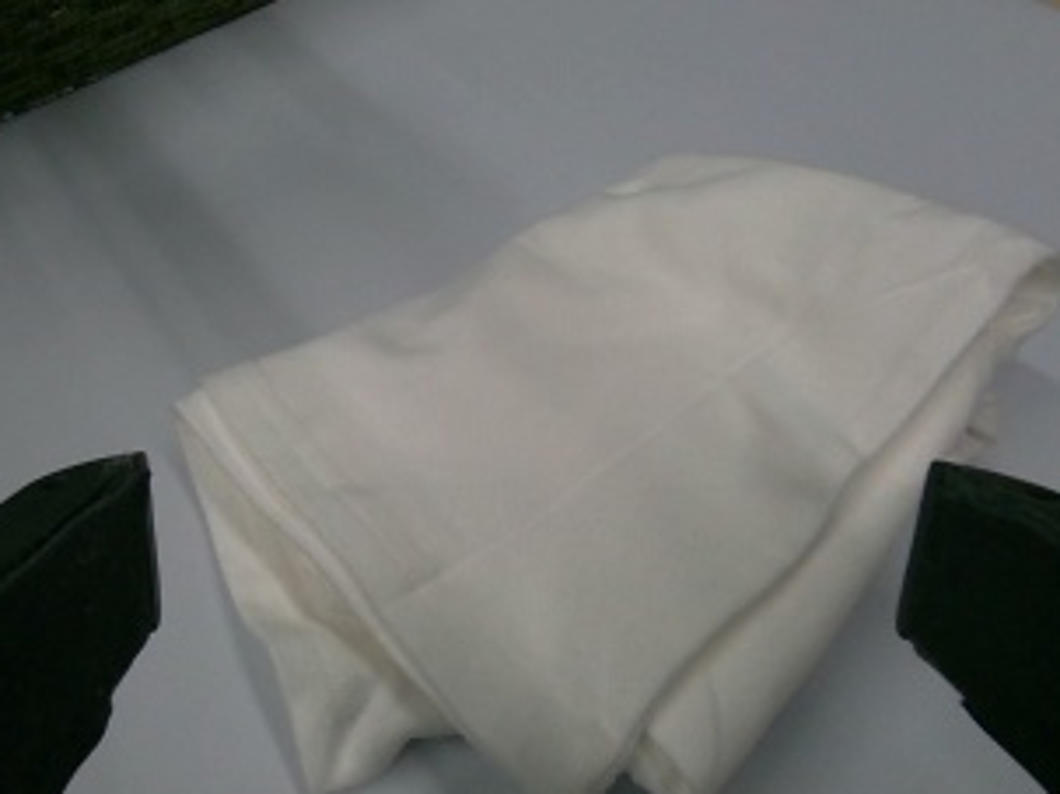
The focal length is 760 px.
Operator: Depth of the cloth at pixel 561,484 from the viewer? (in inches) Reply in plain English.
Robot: From where the picture was taken, the cloth at pixel 561,484 is about 7.3 inches away.
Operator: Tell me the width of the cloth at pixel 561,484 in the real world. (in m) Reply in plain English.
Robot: The cloth at pixel 561,484 has a width of 0.203 meters.
